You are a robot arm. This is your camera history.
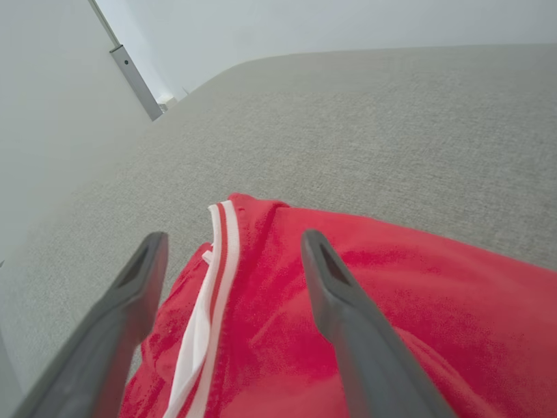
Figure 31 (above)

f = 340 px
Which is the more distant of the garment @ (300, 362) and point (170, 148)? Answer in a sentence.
The more distant is point (170, 148).
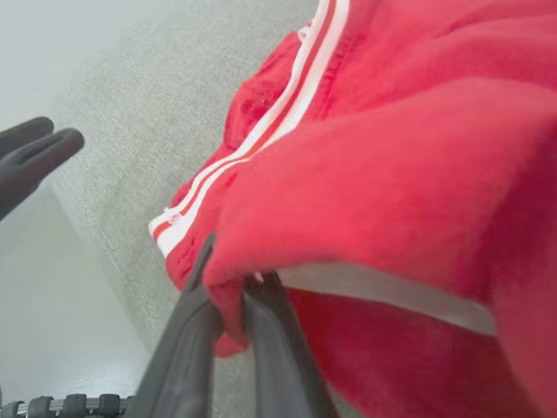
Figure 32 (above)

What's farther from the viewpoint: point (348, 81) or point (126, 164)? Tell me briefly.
Point (126, 164).
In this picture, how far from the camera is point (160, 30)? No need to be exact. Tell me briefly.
Close to 353mm.
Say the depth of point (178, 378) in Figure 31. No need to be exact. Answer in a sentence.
The depth is 148mm.
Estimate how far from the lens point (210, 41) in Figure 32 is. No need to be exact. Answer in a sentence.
It's about 279mm away.
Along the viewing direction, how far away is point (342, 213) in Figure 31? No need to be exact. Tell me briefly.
Roughly 210mm from the viewpoint.
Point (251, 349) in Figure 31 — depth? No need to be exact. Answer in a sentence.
That's 157mm.
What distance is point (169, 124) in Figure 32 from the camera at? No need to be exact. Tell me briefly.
Around 232mm.
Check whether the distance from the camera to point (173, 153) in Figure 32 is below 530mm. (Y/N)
Y
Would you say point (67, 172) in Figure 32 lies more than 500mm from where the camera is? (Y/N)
N
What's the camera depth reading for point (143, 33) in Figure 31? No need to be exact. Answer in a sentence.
It's roughly 913mm from the lens.
